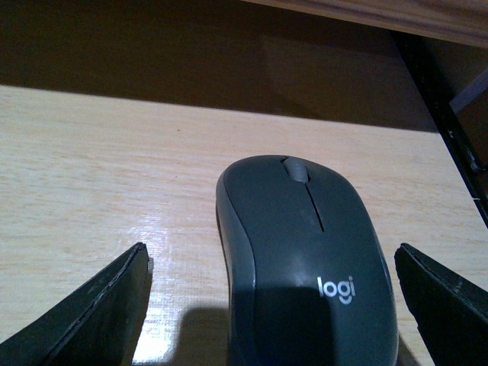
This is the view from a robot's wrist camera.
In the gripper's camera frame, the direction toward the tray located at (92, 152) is up.
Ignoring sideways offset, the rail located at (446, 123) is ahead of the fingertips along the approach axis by 11.1 cm.
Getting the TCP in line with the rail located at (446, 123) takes 12.1 cm to the right and 0.9 cm up.
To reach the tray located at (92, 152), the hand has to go left.
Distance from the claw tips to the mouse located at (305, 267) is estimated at 1.6 cm.
